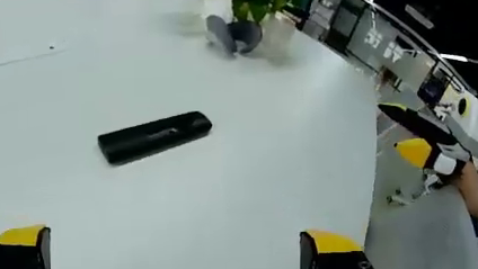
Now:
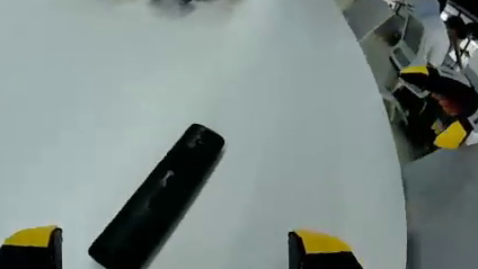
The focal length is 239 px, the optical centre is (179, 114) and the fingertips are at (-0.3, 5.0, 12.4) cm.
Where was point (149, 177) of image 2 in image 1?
[154, 122]
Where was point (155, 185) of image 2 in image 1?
[159, 129]
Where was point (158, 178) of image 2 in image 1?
[163, 127]
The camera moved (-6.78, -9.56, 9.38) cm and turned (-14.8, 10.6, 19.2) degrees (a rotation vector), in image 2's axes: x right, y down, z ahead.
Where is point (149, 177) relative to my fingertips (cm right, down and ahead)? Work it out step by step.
Match in image 1: (154, 122)
Lens distortion: small
With the camera's turn undone = (154, 122) rotated by (14.8, -10.6, -19.2) degrees = (101, 76)
Shift in y = 76 - 177 = -101 px
Pixels from centre = 76 - 114 = -38 px
Depth = (focal length * move down - pixels from centre * move ahead) / shift = (239 * (-9.56) - (-38) * 9.38) / (-101) = (-2284.84 - (-356.44)) / (-101) = -1928.4 / (-101) = 19.1 cm
Right of the camera = (x - centre x) * depth / focal length = (149 - 179) * 19.1 / 239 = -2.4 cm
Down from the camera = (y - centre y) * depth / focal length = (177 - 114) * 19.1 / 239 = 5.0 cm
From the fingertips = (right, down, depth) - fingertips = (-2.4, 5.0, 19.1) - (-0.3, 5.0, 12.4) = (-2.1, 0.0, 6.7) cm
Between the fingers? no
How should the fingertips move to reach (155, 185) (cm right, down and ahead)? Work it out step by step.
Match in image 1: (159, 129)
Lens distortion: small
With the camera's turn undone = (159, 129) rotated by (14.8, -10.6, -19.2) degrees = (109, 81)
Shift in y = 81 - 185 = -104 px
Pixels from centre = 81 - 114 = -33 px
Depth = (focal length * move down - pixels from centre * move ahead) / shift = (239 * (-9.56) - (-33) * 9.38) / (-104) = (-2284.84 - (-309.54)) / (-104) = -1975.3 / (-104) = 19.0 cm
Right of the camera ≈ -2.0 cm
Down from the camera ≈ 5.8 cm
From the fingertips = (right, down, depth) - fingertips = (-2.0, 5.8, 19.0) - (-0.3, 5.0, 12.4) = (-1.7, 0.8, 6.6) cm
Between the fingers? no
